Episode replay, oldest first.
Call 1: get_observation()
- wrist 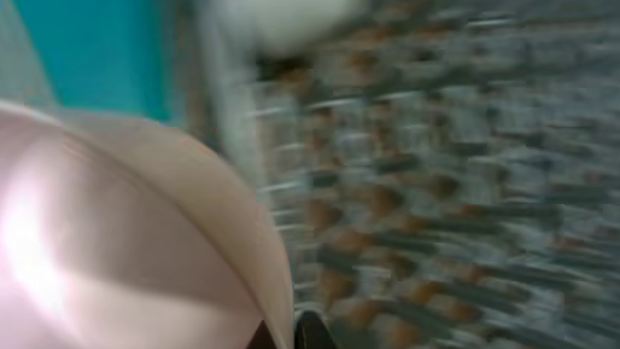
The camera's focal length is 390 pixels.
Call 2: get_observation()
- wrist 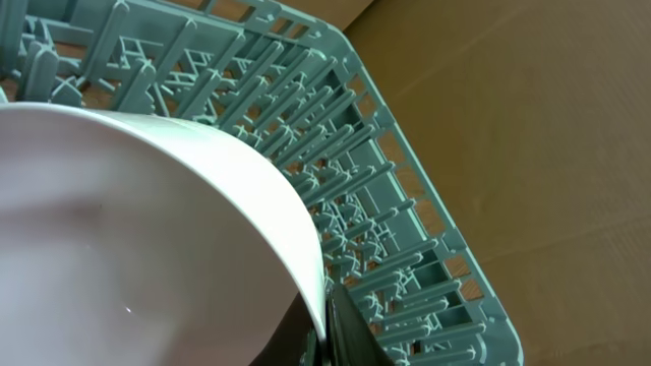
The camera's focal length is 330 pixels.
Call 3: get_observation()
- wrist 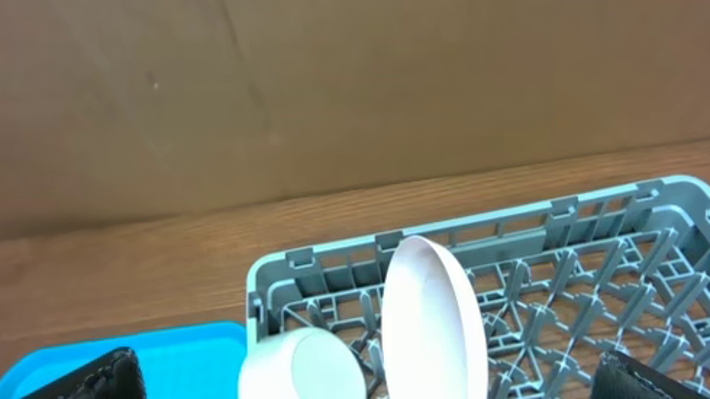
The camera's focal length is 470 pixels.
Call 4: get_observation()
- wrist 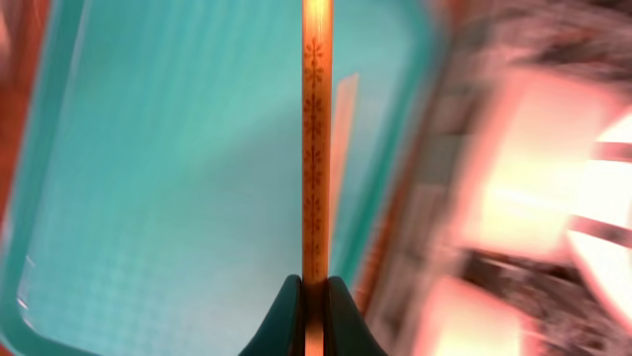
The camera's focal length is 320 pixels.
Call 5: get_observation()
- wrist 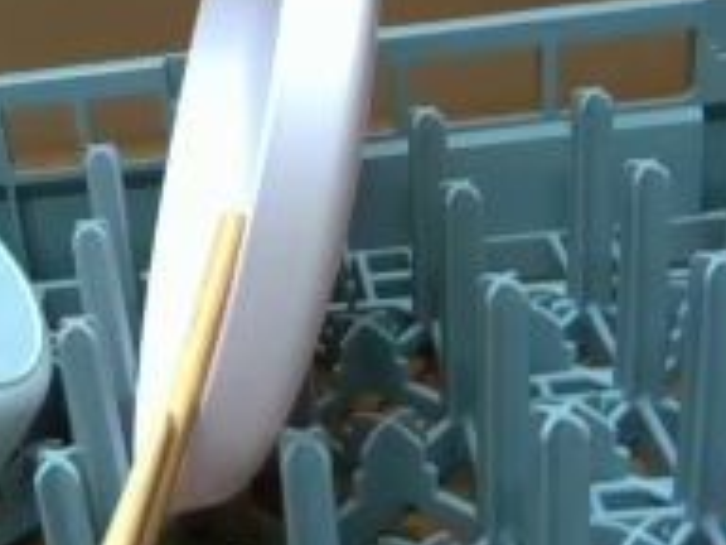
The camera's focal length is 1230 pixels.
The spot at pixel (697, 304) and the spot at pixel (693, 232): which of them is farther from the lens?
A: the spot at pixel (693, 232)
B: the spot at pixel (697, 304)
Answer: A
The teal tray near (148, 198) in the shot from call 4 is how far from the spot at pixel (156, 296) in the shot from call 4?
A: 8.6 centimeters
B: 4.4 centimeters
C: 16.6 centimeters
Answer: A
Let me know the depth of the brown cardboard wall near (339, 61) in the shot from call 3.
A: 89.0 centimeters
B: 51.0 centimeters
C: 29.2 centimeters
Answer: B
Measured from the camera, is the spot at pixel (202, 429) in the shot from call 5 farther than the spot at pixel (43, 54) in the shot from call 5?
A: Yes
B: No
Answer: B
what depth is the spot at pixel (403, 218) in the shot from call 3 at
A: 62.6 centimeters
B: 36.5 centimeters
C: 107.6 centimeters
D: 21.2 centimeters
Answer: A
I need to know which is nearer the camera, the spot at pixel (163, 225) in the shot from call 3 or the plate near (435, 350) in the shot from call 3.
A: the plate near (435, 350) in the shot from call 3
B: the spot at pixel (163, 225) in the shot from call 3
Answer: A
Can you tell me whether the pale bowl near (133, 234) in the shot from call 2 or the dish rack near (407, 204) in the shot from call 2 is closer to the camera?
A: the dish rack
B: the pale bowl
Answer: B
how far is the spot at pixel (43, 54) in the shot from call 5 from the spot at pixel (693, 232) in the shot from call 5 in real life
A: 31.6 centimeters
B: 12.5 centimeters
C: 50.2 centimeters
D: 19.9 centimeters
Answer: A
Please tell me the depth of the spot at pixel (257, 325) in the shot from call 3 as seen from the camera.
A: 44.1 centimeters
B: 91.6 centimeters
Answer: A
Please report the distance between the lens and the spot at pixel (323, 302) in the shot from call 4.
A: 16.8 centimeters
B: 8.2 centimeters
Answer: B
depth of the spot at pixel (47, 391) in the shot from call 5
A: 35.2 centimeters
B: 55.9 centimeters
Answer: A
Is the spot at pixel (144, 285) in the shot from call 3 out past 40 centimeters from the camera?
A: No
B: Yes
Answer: B
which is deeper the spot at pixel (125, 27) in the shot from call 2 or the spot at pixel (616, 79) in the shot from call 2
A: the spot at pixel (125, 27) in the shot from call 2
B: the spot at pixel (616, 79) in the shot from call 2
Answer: B
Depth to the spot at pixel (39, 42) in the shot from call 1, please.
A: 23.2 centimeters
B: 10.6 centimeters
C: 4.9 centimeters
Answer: A
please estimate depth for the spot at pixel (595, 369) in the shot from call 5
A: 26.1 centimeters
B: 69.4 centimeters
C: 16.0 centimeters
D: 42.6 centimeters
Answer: D
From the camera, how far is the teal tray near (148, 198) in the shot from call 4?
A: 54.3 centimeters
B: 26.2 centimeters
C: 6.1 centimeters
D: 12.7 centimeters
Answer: B
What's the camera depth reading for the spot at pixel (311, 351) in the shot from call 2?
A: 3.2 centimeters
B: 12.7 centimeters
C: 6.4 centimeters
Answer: C
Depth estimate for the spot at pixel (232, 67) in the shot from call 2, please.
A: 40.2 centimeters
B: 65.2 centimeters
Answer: A
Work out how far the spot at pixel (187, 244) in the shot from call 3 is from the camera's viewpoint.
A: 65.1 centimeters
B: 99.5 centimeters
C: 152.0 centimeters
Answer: A
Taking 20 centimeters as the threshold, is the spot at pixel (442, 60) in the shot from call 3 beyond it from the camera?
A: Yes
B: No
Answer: A
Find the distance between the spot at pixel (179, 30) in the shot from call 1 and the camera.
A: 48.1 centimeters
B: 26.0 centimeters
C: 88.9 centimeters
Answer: B
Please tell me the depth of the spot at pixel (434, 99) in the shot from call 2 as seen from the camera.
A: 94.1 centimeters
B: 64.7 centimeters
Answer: B
